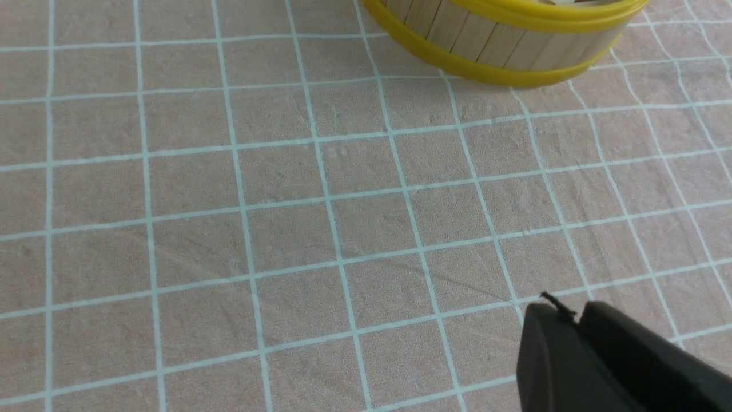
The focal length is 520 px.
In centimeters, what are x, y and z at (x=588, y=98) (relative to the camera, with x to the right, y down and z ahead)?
(16.5, -8.6, 39.2)

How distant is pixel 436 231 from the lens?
1.027 ft

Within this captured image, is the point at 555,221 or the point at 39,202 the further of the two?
the point at 555,221

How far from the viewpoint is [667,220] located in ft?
1.180

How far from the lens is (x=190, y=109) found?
31.1 centimetres

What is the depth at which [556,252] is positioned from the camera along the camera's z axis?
33.1cm

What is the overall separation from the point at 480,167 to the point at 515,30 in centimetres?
8.7

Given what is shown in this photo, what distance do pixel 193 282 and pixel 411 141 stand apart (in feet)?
0.521

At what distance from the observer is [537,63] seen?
35.1cm

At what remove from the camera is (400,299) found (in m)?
0.292

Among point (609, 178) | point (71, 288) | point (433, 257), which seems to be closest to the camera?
point (71, 288)

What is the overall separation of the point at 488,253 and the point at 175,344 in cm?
18.4

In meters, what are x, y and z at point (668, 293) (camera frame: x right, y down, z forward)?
(0.193, 0.052, 0.335)

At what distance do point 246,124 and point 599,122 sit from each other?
0.836 feet

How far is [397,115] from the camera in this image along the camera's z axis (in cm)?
34.1

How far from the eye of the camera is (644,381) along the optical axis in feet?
0.290

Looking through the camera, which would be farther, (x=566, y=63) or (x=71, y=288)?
(x=566, y=63)

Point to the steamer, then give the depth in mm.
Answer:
(503, 46), 334 mm
